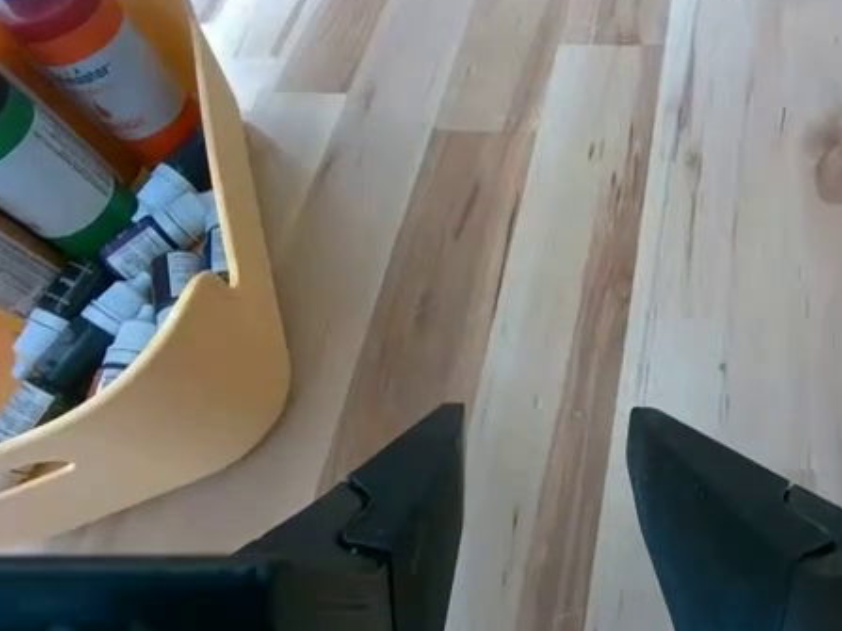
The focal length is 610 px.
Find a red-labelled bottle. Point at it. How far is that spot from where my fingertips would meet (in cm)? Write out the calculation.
Where the fingertips would meet: pixel (558, 437), depth ~ 11.0 cm
Red-labelled bottle: pixel (76, 32), depth ~ 19.9 cm
Forward = object depth - fingertip depth = 19.9 - 11.0 = 8.9 cm
Right of the fingertips ~ -15.1 cm
Down from the fingertips ~ -11.8 cm
Total distance = sqrt(forward**2 + right**2 + down**2) = sqrt(8.9**2 + (-15.1)**2 + (-11.8)**2) = 21.1 cm
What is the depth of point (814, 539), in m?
0.06
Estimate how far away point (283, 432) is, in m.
0.20
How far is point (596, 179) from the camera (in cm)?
22.7
